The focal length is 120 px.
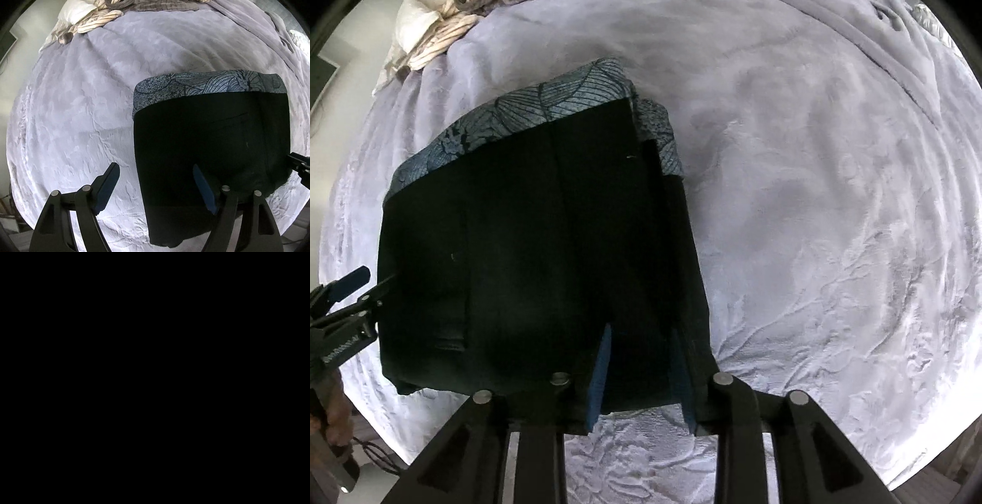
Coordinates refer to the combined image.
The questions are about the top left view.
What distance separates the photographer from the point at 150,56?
20.5 centimetres

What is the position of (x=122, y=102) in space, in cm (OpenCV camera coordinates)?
(-5.3, -4.8, 18.9)

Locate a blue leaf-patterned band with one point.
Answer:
(203,85)

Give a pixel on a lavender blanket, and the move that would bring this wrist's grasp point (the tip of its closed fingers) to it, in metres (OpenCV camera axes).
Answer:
[81,116], offset (-0.136, -0.064, 0.061)

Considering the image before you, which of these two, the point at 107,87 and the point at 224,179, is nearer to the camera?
the point at 224,179

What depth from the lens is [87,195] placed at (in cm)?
5.9

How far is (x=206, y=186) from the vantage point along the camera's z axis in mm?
75

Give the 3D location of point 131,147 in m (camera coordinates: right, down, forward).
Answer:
(-0.036, 0.023, 0.180)

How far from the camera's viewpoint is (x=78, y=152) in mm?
183

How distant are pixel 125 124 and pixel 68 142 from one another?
0.12 m

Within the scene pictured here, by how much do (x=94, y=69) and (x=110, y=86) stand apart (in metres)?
0.07

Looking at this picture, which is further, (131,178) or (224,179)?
(131,178)

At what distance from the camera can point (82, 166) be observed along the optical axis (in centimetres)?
17.9

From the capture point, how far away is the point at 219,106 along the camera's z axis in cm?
11.7

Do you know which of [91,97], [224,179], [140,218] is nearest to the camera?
[224,179]

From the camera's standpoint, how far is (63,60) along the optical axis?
236 millimetres

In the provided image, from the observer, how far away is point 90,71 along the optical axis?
0.689ft

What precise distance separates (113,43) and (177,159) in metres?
0.30

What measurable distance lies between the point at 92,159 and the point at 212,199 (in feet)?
0.61
